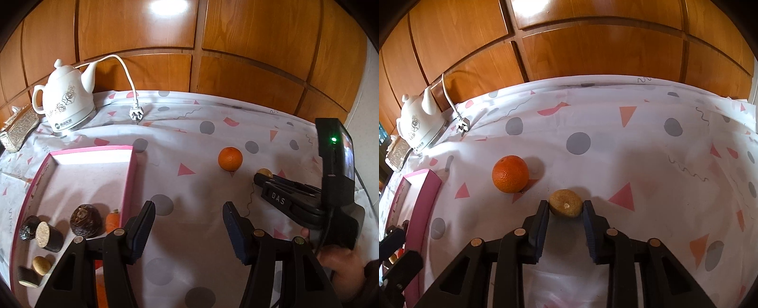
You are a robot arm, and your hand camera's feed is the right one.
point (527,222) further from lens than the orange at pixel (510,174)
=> No
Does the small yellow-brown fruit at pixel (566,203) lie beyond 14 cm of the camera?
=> No
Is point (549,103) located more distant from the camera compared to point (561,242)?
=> Yes
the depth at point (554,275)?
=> Relative to the camera, point (554,275) sits at a depth of 9.2 cm.
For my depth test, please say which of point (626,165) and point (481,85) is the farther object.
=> From the camera's viewpoint, the farther of point (626,165) and point (481,85) is point (481,85).
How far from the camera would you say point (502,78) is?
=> The z-distance from the camera to point (502,78) is 29.9 cm.
